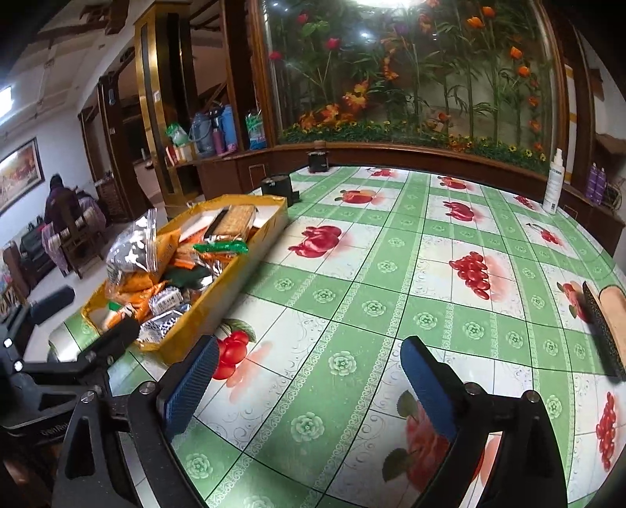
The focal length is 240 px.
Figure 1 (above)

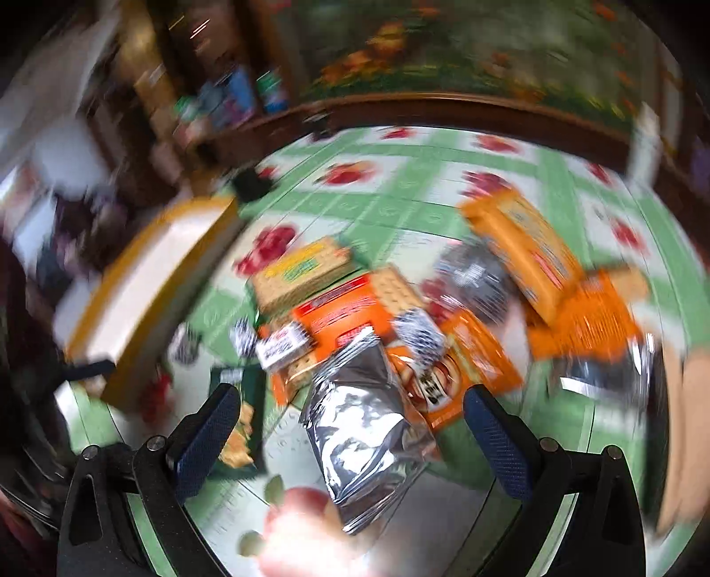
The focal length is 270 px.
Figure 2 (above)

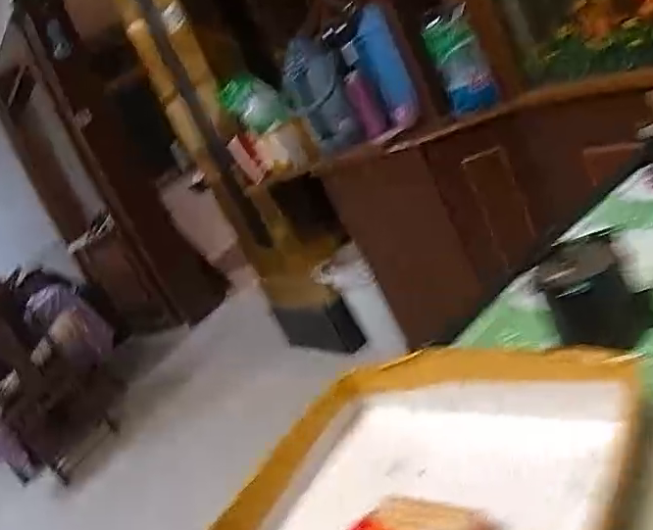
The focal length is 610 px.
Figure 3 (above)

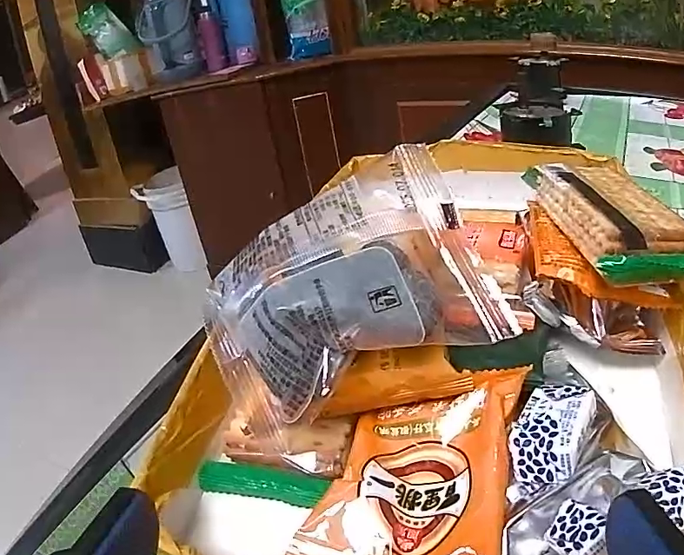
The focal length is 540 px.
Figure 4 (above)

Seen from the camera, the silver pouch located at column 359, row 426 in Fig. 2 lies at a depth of 133 mm.
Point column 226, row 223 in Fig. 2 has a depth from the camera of 300 mm.
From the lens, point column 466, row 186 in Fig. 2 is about 302 mm away.
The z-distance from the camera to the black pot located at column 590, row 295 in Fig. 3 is 305 mm.
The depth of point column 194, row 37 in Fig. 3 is 2001 mm.
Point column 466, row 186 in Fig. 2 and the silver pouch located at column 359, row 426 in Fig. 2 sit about 309 mm from each other.
